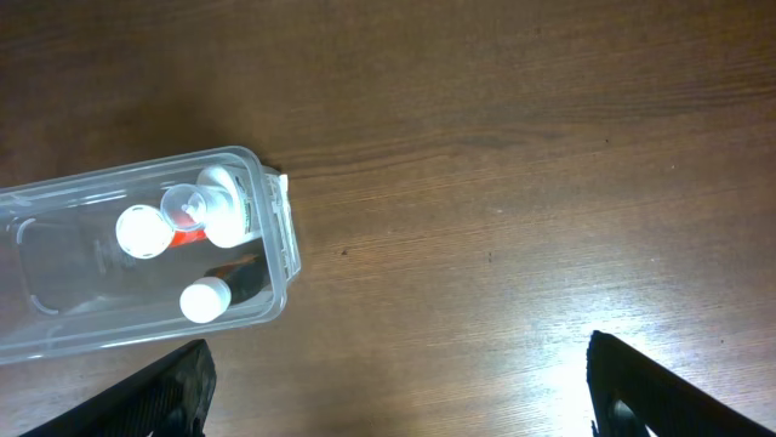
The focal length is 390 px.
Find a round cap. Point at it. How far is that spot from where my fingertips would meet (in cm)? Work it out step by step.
Where the fingertips would meet: pixel (383, 361), depth ≈ 9.5 cm
Round cap: pixel (143, 231), depth ≈ 25.0 cm
Ahead = object depth − fingertip depth = 25.0 − 9.5 = 15.5 cm
Right of the fingertips ≈ -15.4 cm
Down from the fingertips ≈ -2.6 cm
Straight-line distance = √(ahead² + right² + down²) = √(15.5² + (-15.4)² + (-2.6)²) = 22.0 cm
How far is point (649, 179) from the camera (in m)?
0.370
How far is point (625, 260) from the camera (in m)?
0.376
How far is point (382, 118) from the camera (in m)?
0.378
